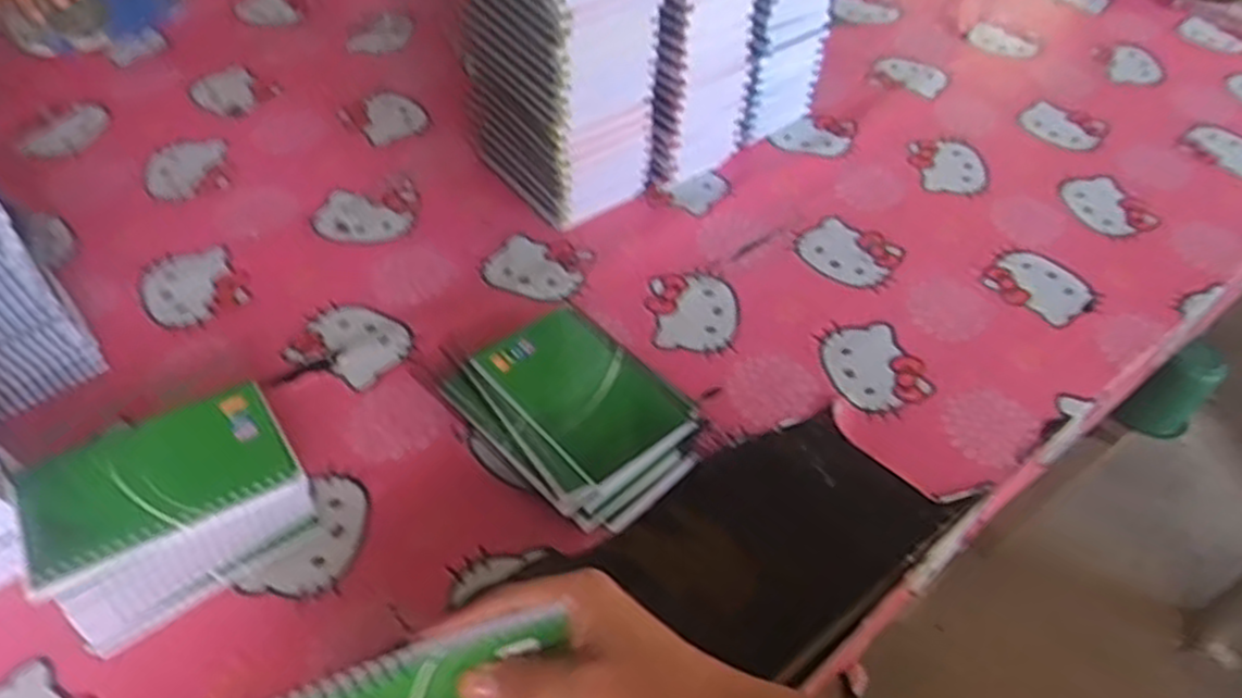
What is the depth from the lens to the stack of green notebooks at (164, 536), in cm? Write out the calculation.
Opposite edges: (25, 592), (292, 447)
True size across the line of sight ≈ 17.2 cm
Size in pixels = sqrt((292 - 25)^2 + (592 - 447)^2) = 304 px
Focal length ≈ 850 px
Depth = focal length * true size / size in pixels = 850 * 17.2 / 304 = 48.1 cm
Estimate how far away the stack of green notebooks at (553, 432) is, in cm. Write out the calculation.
Opposite edges: (455, 357), (625, 514)
True size across the line of sight ≈ 15.2 cm
Size in pixels = sqrt((625 - 455)^2 + (514 - 357)^2) = 231 px
Depth = focal length * true size / size in pixels = 850 * 15.2 / 231 = 55.9 cm
